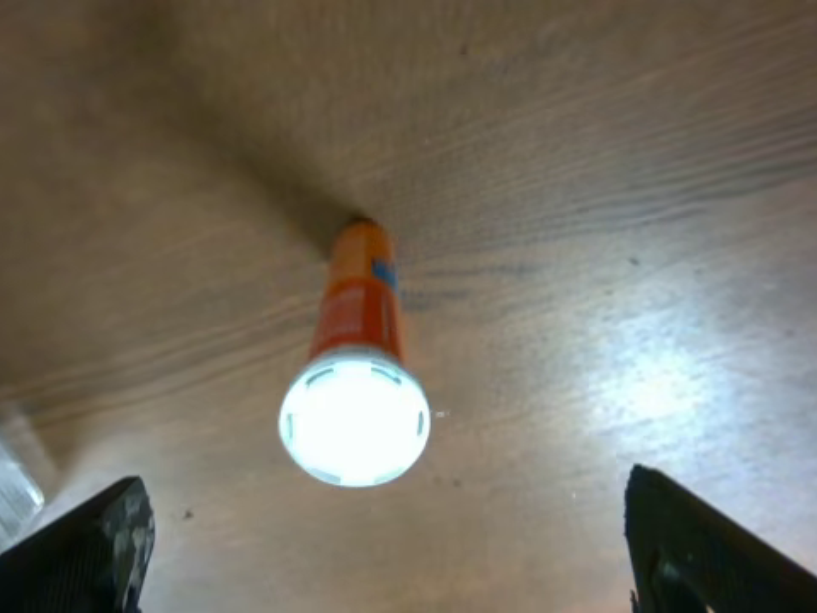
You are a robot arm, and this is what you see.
range to the white cap from gripper tips - 3.1 cm
